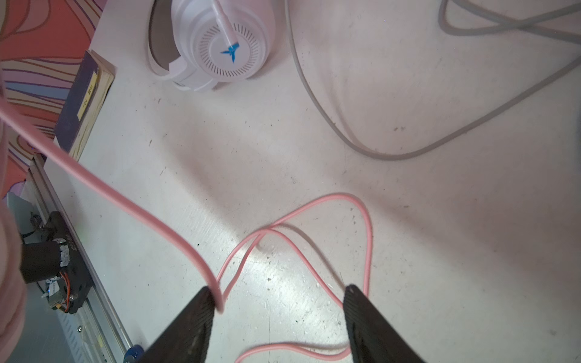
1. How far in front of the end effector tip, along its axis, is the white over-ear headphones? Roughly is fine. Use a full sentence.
The along-axis distance from the fingertips to the white over-ear headphones works out to 16 centimeters.
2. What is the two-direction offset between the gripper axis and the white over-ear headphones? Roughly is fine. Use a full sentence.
Relative to where the gripper currently aims, the white over-ear headphones lies 6 centimeters left and 11 centimeters up.
